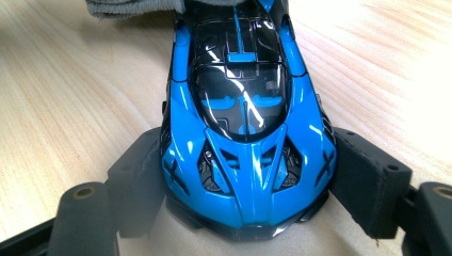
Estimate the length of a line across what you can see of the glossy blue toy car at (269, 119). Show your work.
True size ≈ 5.7 cm
Edge pixels: (164, 121), (327, 118)
Size in the image = sqrt((327 - 164)^2 + (121 - 118)^2) = 163 px
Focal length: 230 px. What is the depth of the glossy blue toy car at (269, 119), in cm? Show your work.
Distance from the camera = focal length * true size / size in the image = 230 * 5.7 / 163 = 8.0 cm
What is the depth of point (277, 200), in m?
0.070
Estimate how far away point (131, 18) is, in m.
0.164
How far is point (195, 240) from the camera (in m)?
0.092
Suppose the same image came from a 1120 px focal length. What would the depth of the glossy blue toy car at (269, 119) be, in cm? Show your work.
Distance from the camera = focal length * true size / size in the image = 1120 * 5.7 / 163 = 39.2 cm
